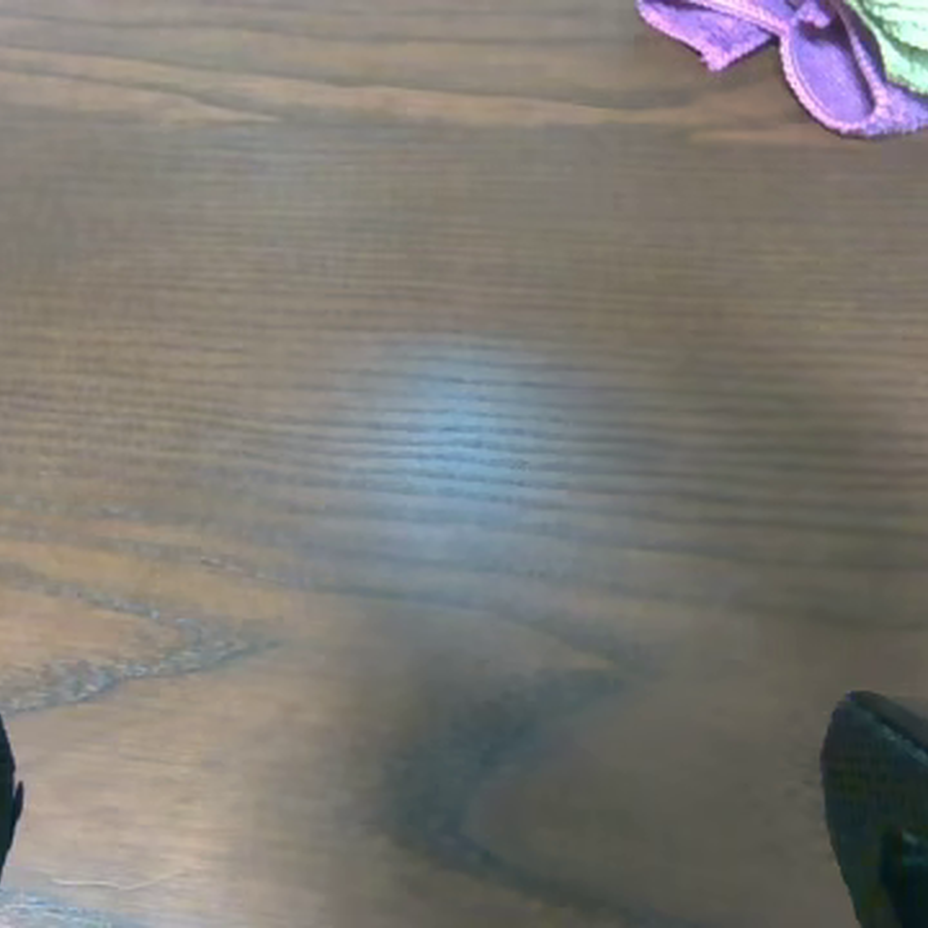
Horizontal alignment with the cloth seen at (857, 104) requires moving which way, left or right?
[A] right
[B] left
[A]
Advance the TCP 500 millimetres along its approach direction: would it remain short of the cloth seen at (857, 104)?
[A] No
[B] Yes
[A]
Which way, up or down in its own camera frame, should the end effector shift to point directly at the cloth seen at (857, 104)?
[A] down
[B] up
[B]
